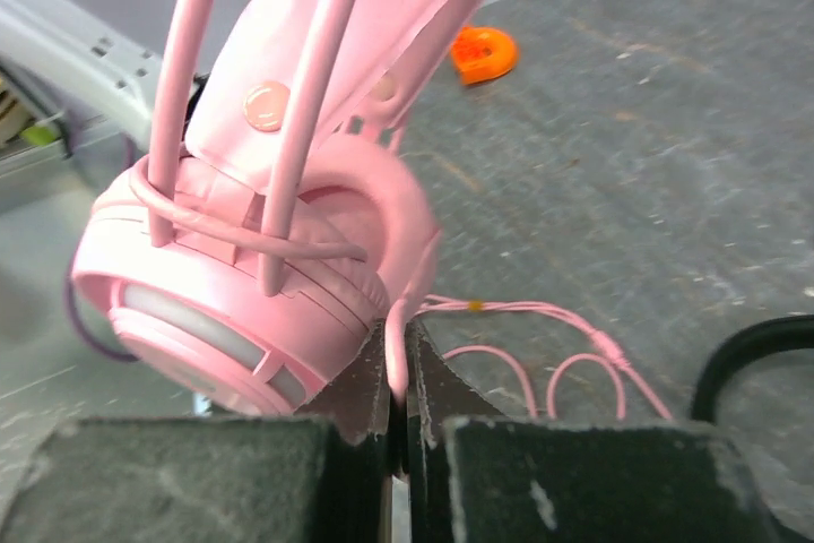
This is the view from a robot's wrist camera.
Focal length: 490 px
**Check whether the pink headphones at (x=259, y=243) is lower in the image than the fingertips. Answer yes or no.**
No.

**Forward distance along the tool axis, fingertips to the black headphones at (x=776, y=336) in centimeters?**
Roughly 8.6 centimetres.

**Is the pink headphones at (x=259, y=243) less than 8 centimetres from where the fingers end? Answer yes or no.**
yes

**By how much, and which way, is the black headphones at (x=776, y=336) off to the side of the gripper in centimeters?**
Around 24.4 centimetres to the right.

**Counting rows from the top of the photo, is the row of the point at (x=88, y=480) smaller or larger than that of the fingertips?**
The row number is larger for the point at (x=88, y=480).

